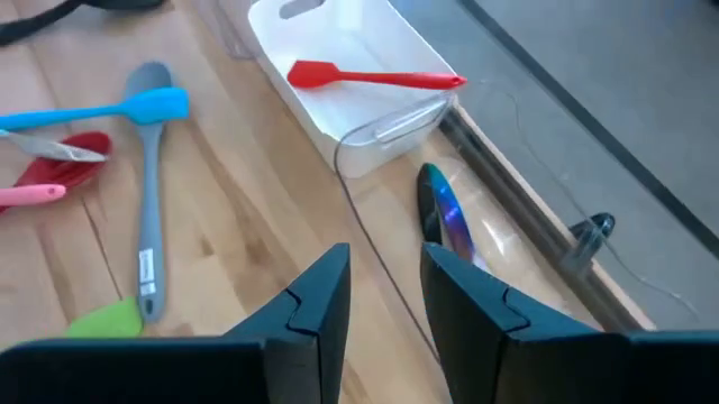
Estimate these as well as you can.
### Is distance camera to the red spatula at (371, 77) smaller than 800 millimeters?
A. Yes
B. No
A

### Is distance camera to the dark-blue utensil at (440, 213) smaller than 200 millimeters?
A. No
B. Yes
A

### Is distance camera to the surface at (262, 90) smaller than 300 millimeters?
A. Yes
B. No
B

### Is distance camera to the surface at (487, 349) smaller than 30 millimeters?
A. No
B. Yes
A

